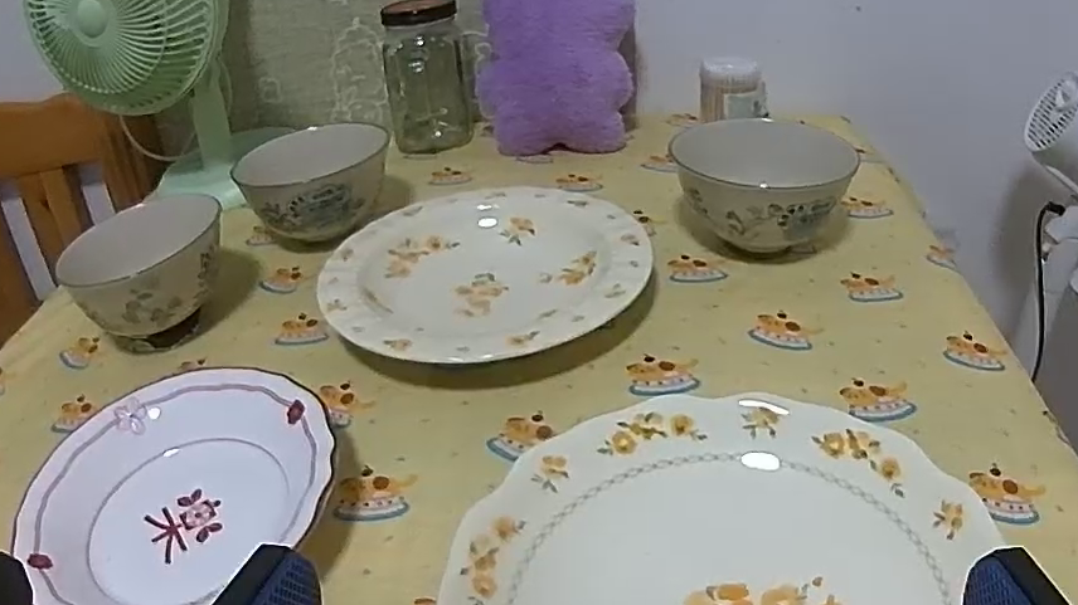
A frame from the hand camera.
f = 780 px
(1) Can you estimate how wide the bowl at 768,200 actually is? (Unit: mm) A rough figure will do. Format: JSON
Solution: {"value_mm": 105}
(2) Of the red-rimmed white plate and the bowl at 768,200, which one is farther from the camera? Format: JSON
Solution: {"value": "bowl"}
(3) How far would I have to move to get from the bowl at 768,200 to the red-rimmed white plate at 145,512 in a straight line? (Unit: mm) A rough figure will do. Format: JSON
Solution: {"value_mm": 392}
